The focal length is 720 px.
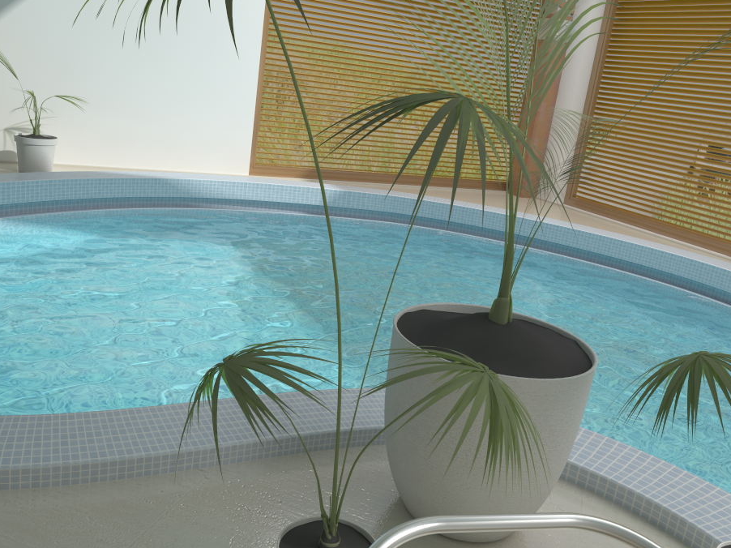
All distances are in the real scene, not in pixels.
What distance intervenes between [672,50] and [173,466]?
873 cm

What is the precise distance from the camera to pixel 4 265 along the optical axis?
514 cm

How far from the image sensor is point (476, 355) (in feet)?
7.18

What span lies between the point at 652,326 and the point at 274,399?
5.10m

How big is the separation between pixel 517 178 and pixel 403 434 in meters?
8.69

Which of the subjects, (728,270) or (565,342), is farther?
(728,270)

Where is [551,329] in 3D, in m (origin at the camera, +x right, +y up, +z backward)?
(0.66, -0.20, -2.57)

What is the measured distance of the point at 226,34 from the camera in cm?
821

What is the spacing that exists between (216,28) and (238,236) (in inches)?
108

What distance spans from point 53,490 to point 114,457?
8.1 inches

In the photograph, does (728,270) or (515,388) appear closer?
(515,388)

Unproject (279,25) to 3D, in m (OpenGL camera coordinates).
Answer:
(-1.08, 3.12, -8.94)

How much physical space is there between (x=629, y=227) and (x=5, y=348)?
7.45 m

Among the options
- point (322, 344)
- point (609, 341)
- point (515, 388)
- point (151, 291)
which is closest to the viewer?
point (515, 388)

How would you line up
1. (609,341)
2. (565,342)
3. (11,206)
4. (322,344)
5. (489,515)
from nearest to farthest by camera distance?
1. (489,515)
2. (565,342)
3. (322,344)
4. (609,341)
5. (11,206)

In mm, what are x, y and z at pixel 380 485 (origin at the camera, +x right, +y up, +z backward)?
(53, -761, -2604)

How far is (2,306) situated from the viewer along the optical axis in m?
4.38

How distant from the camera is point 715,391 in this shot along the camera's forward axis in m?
1.77

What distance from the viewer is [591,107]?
9.93 metres

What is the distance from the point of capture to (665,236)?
29.1ft

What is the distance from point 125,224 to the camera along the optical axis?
679cm

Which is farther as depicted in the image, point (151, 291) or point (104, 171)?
point (104, 171)

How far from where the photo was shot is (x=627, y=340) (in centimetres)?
551
